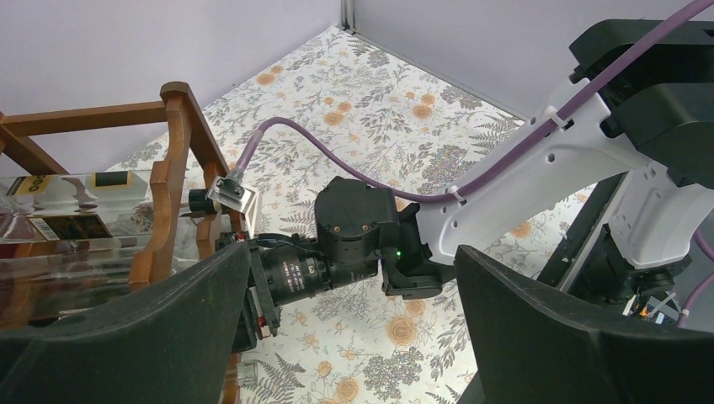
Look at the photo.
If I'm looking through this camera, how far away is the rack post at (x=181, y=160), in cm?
Approximately 37.1 cm.

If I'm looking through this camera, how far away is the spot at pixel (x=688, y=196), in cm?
Approximately 29.4 cm.

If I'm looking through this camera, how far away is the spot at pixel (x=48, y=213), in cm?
Approximately 40.2 cm.

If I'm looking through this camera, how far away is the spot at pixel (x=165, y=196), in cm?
Approximately 33.2 cm.

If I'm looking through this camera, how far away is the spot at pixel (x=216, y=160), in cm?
Approximately 47.9 cm.

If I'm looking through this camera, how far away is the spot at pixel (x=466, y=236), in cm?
Approximately 31.3 cm.

